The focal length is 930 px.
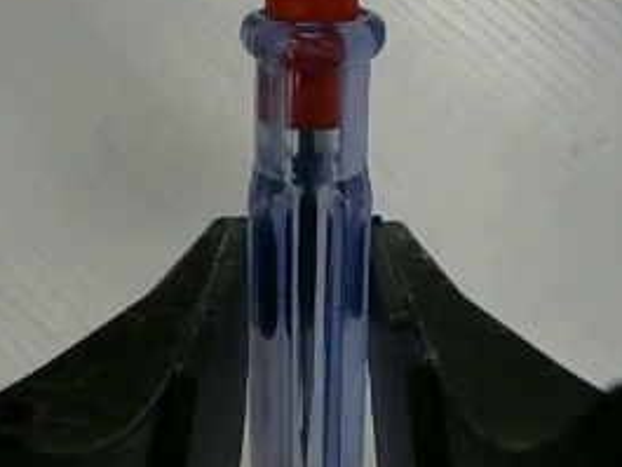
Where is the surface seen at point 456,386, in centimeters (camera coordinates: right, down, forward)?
(1.2, 1.3, 8.2)

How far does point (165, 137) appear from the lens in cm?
29.9

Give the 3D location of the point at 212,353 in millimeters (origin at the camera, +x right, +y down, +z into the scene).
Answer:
(-10, 12, 93)

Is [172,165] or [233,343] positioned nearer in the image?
[233,343]

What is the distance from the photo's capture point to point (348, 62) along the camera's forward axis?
0.408 ft

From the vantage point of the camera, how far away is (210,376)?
3.39 inches

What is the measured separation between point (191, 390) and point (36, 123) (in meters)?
0.241

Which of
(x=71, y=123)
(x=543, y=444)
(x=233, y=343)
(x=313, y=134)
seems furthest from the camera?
(x=71, y=123)

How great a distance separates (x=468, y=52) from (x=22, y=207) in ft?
0.503

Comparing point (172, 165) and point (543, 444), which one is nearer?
point (543, 444)

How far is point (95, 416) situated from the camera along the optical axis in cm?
7.5

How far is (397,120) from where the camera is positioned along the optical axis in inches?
11.39

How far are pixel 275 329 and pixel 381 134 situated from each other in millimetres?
163

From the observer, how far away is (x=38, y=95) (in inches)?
11.99

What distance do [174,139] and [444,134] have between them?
86 millimetres

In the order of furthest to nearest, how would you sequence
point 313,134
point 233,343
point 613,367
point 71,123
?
point 71,123 → point 613,367 → point 313,134 → point 233,343

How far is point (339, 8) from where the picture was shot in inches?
4.79

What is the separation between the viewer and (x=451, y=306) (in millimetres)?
105

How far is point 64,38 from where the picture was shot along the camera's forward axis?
11.96 inches

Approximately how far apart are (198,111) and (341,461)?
17.1 centimetres

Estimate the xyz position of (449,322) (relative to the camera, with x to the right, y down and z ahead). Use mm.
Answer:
(15, 9, 99)

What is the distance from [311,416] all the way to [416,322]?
0.164 feet

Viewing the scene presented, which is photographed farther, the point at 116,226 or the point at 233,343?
the point at 116,226
